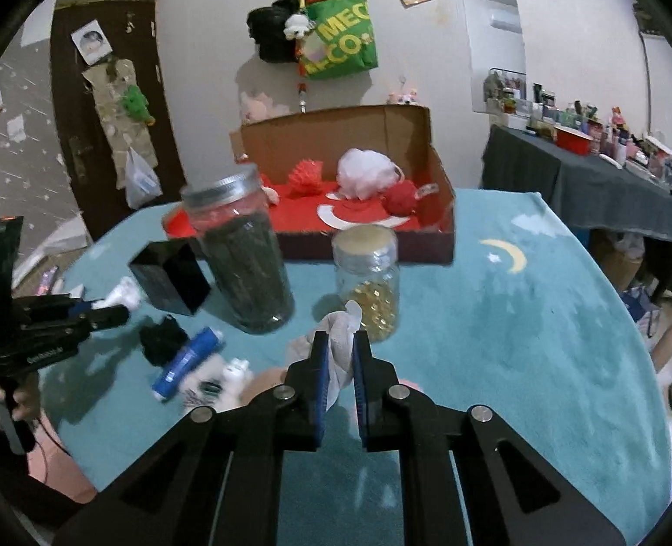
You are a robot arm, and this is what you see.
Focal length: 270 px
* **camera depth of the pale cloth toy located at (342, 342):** 118 millimeters
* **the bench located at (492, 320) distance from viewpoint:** 188 millimeters
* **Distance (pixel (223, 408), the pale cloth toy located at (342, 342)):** 98 millimeters
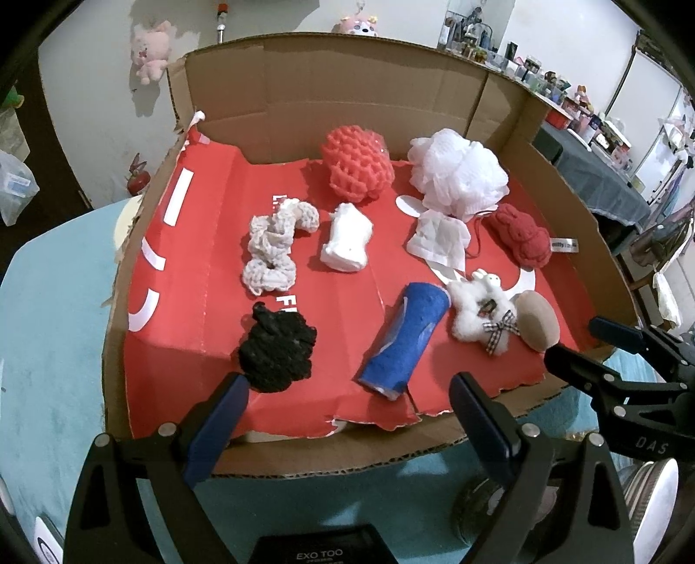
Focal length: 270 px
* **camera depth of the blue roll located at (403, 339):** 145 millimeters
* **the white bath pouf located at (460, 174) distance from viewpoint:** 188 millimeters
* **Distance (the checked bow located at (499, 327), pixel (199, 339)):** 188 millimeters
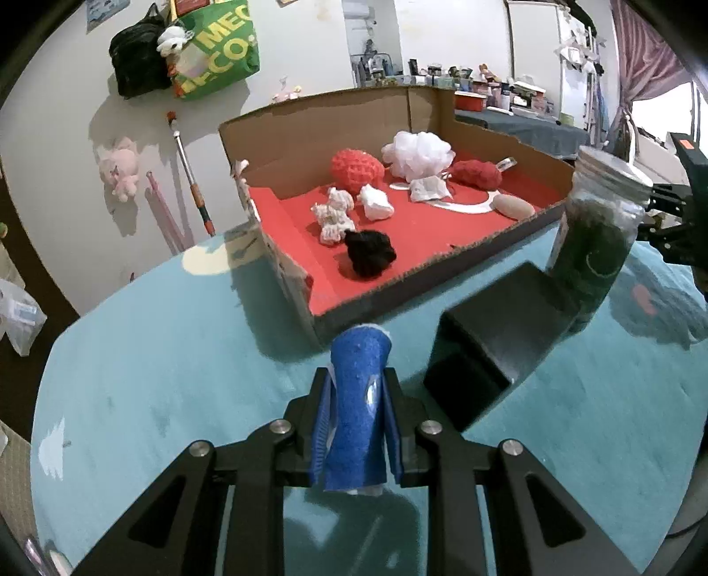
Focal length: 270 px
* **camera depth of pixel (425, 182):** 293 millimeters
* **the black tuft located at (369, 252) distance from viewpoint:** 199 millimeters
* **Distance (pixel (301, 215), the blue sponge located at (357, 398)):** 259 millimeters
